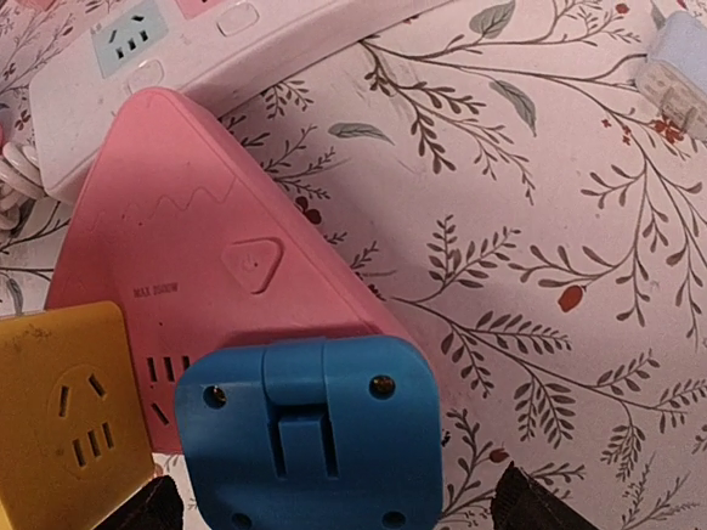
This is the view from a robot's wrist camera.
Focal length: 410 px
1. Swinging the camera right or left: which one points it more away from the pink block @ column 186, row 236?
Right
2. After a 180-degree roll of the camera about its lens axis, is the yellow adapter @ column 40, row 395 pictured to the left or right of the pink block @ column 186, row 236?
Right
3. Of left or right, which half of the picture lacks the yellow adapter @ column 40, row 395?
Right
